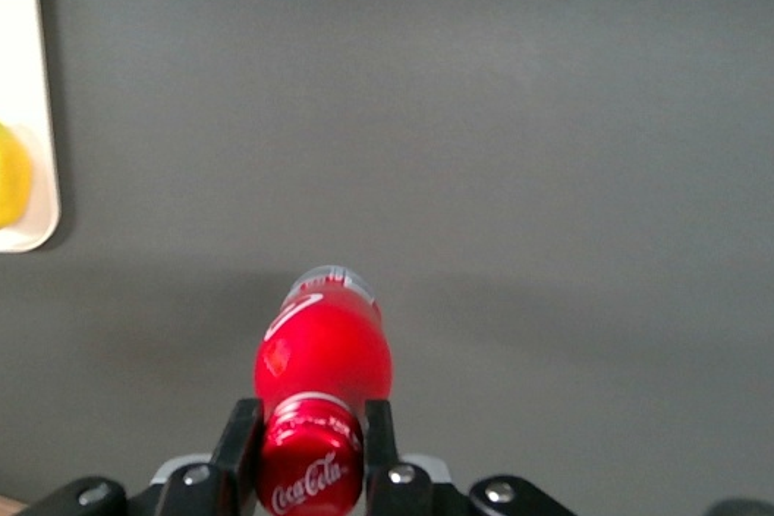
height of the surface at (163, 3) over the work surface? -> about 0.0 cm
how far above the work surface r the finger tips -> about 28.6 cm
